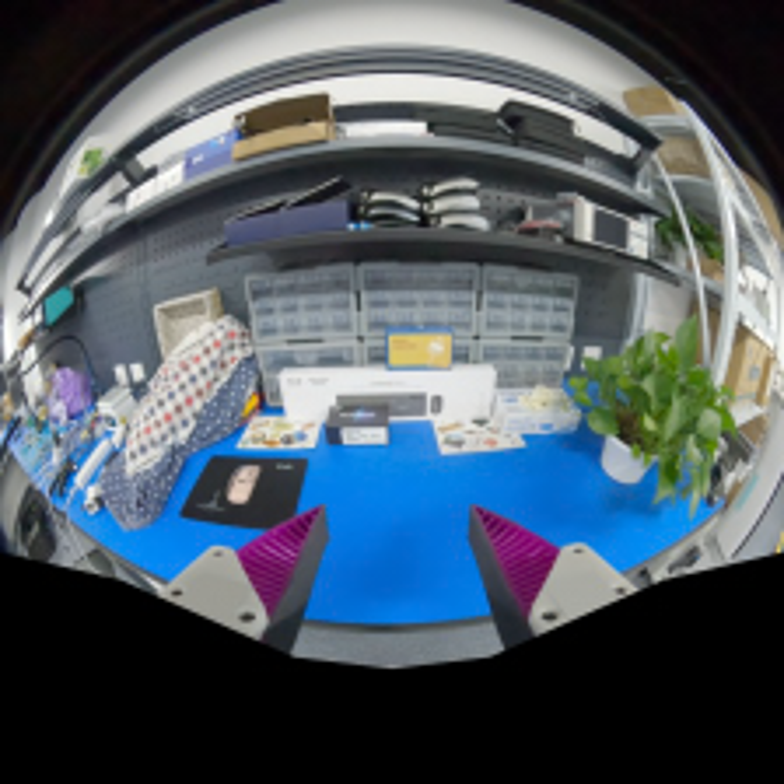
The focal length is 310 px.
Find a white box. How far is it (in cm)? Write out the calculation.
Location: (463, 390)
Edges: (285, 395), (495, 391)
Size in pixels = √((495 − 285)² + (395 − 391)²) = 210 px
Actual size ≈ 53.6 cm
Depth = focal length × actual size / size in pixels = 310 × 53.6 / 210 = 79.1 cm
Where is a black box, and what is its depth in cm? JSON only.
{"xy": [348, 425], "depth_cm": 69.1}
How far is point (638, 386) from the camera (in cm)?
41.4
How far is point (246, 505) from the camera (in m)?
0.524
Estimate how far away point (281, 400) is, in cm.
83.8
